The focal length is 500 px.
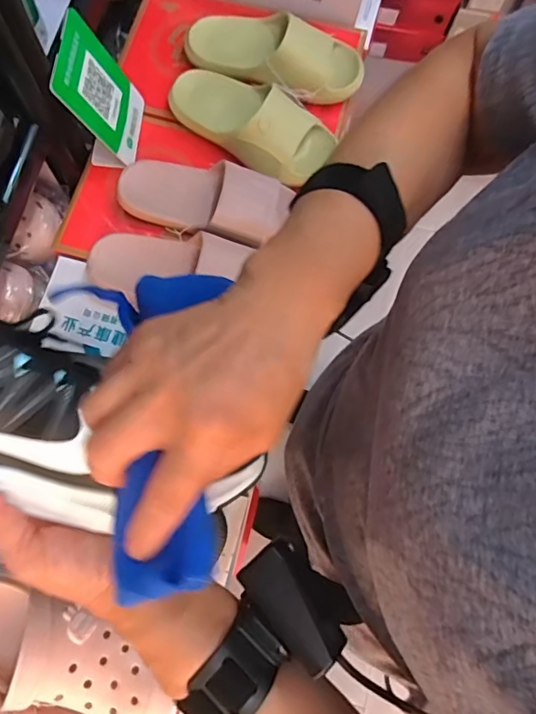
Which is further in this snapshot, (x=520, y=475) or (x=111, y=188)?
(x=111, y=188)

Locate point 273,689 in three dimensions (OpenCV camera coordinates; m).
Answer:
(0.002, 0.182, 0.289)

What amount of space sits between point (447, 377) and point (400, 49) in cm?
162.6

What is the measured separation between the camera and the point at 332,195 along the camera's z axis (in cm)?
27.0

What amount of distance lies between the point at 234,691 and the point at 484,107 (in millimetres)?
355

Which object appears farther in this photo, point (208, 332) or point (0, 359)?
point (0, 359)

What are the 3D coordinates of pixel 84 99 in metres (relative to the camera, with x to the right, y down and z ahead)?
(-0.218, -0.306, 0.566)

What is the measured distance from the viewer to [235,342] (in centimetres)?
23.5

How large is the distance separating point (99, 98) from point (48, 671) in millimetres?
618

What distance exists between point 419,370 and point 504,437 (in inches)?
1.83

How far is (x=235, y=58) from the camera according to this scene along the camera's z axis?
710 mm

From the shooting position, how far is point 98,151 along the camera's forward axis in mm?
651

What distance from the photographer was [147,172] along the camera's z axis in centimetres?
63.1

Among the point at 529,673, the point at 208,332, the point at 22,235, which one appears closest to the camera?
the point at 529,673

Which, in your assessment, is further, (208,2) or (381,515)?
(208,2)

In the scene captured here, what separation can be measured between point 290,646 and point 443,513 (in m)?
0.152

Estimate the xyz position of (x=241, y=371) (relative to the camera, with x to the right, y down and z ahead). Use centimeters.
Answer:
(-1.3, 0.5, 22.9)

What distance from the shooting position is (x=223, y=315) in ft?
0.797

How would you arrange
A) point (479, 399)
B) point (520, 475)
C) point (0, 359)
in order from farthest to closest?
1. point (0, 359)
2. point (479, 399)
3. point (520, 475)

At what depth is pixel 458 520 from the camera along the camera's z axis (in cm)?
19.5

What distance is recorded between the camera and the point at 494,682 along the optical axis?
0.558 feet

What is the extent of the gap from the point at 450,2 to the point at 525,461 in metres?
1.604

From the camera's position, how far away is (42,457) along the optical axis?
281 millimetres
